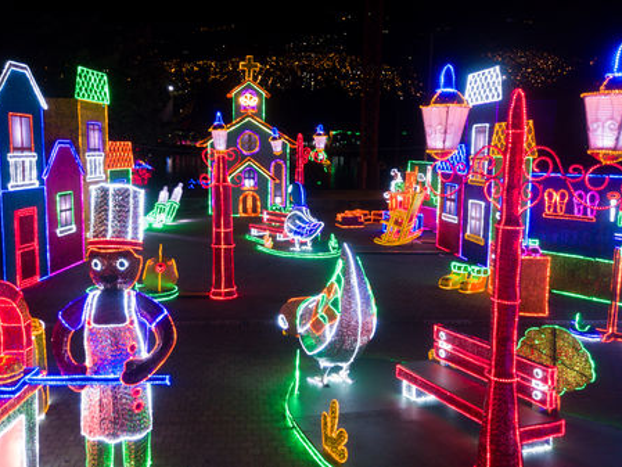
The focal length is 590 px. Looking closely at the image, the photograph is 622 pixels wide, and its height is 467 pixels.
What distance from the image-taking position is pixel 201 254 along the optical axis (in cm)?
1899

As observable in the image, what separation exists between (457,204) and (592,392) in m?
11.1

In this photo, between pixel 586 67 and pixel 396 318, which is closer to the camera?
pixel 396 318

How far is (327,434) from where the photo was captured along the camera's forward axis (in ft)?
20.9

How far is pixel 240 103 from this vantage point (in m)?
28.5

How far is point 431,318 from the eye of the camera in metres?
12.3

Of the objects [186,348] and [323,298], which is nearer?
[323,298]

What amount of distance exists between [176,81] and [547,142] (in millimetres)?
24343

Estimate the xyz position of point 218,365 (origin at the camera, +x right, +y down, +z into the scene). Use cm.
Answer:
(-149, 211, 947)

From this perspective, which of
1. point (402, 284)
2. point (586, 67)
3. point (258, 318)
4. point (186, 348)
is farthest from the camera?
point (586, 67)

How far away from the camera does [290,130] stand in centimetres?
4439

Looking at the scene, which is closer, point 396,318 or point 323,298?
point 323,298

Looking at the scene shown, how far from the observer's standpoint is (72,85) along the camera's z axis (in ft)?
56.8

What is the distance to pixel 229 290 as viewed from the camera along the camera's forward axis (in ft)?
44.4

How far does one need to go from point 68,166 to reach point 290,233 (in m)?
7.10

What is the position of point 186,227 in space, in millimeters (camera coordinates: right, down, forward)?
(-5302, -236, 24985)

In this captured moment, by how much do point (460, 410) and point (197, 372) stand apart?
411 cm

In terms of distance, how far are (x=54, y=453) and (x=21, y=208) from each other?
29.5 feet

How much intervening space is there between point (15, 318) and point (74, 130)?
543 inches

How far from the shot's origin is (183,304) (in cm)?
1298

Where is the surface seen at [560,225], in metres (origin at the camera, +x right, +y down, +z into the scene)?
(5.88, -0.20, 14.46)

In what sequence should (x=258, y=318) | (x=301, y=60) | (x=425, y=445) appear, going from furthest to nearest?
(x=301, y=60) > (x=258, y=318) > (x=425, y=445)

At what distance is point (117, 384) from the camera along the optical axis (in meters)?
5.29
